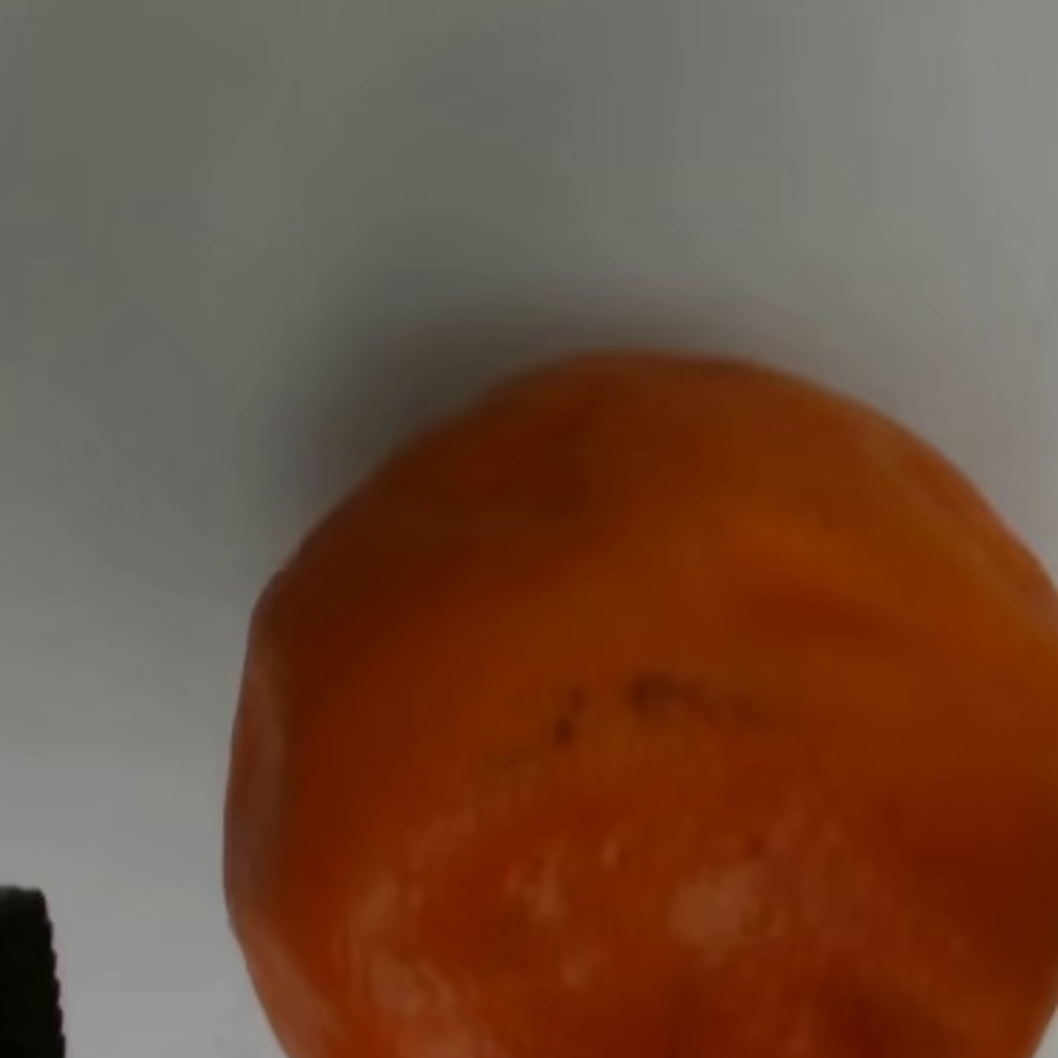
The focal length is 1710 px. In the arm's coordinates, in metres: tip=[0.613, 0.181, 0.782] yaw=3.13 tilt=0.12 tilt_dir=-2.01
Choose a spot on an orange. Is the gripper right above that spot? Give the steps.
Orange: at (669, 765)
Spot straight below the gripper: (632, 931)
Gap right in the image ≈ 0.003 m
Gap up in the image ≈ 0.014 m
Image right, in the arm's axes = (cos(yaw), sin(yaw)) = (cos(3.13), sin(3.13)) = (-1.000, 0.012)
Image up, in the arm's axes = (-sin(yaw), cos(yaw)) = (-0.012, -1.000)
Move = gap right · image right + gap up · image up = 0.003 · (-1.000, 0.012) + 0.014 · (-0.012, -1.000) = (-0.003, -0.014) m
New position = tip + move = (0.613, 0.181) + (-0.003, -0.014) = (0.610, 0.167) m
Length of the move = √((-0.003)² + (-0.014)²) = 0.014 m
Lined up (within 0.02 m)? 0.014 < 0.02, so yes
